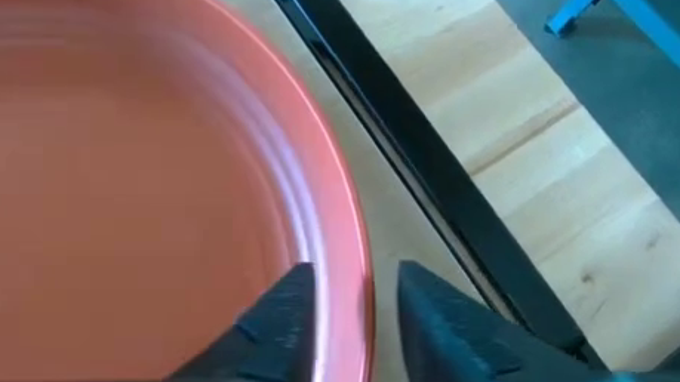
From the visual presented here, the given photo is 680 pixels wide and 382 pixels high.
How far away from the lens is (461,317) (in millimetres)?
77

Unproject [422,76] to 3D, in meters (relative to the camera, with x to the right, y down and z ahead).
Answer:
(0.057, -0.080, 0.342)

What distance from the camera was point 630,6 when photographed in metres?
1.149

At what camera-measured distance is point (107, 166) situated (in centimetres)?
14.4

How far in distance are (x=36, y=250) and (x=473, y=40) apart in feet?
1.032

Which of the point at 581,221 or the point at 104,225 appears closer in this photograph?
the point at 104,225

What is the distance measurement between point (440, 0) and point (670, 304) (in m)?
0.256

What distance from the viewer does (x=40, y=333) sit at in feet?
0.417

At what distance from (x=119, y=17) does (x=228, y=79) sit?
40 mm

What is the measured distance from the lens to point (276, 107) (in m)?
0.136

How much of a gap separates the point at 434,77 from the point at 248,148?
229mm

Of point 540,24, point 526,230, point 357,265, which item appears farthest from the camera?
point 540,24

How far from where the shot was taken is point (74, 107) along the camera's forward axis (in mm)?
147

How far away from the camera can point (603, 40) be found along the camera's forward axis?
54.08 inches

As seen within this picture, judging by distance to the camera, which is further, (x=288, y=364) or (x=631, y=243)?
(x=631, y=243)

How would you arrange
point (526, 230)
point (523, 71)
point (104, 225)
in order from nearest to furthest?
1. point (104, 225)
2. point (526, 230)
3. point (523, 71)

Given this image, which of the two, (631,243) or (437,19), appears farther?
(437,19)

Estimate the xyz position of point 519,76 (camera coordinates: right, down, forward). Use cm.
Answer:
(12.7, -8.2, 35.2)

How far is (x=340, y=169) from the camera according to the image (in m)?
0.122

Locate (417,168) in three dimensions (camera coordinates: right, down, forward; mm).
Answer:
(20, -6, 126)

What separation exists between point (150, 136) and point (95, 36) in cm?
3.7

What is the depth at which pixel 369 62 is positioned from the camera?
5.26 inches

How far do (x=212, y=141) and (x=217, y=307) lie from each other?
1.97 inches
